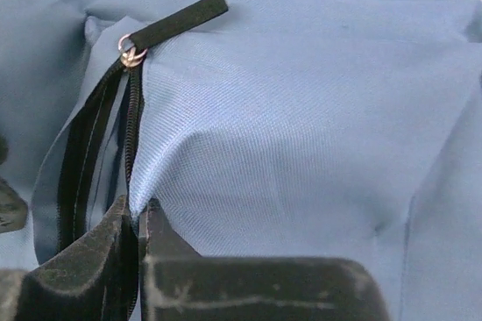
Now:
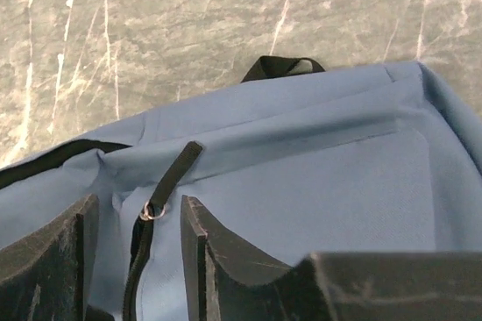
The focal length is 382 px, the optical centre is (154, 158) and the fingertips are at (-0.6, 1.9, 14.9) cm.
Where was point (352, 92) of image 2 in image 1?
out of view
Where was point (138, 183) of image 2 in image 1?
[129, 13]
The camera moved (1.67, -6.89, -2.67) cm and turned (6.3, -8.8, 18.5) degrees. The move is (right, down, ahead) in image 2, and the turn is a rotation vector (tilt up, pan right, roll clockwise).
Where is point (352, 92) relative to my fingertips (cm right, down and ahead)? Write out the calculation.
Match in image 1: out of view, so can't triangulate
Depth ≈ 21.2 cm
Right of the camera = (x - centre x) * depth / focal length = (352 - 154) * 21.2 / 382 = 11.0 cm
Down from the camera = (y - centre y) * depth / focal length = (92 - 158) * 21.2 / 382 = -3.7 cm
Offset = (right, down, depth) - fingertips = (11.0, -3.7, 21.2) - (-0.6, 1.9, 14.9) = (11.6, -5.6, 6.3) cm
Between the fingers? no
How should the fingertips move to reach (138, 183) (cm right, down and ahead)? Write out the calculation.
Match in image 1: (129, 13)
Lens distortion: small
Without the rotation = (129, 13) rotated by (-6.3, 8.8, -18.5) degrees = (150, 65)
Shift in y = 65 - 183 = -118 px
Pixels from centre = 65 - 158 = -93 px
Depth = (focal length * move down - pixels from centre * move ahead) / shift = (382 * (-6.89) - (-93) * (-2.67)) / (-118) = (-2631.98 - 248.31) / (-118) = -2880.29 / (-118) = 24.4 cm
Right of the camera = (x - centre x) * depth / focal length = (138 - 154) * 24.4 / 382 = -1.0 cm
Down from the camera = (y - centre y) * depth / focal length = (183 - 158) * 24.4 / 382 = 1.6 cm
Offset = (right, down, depth) - fingertips = (-1.0, 1.6, 24.4) - (-0.6, 1.9, 14.9) = (-0.4, -0.3, 9.5) cm
Between the fingers? no
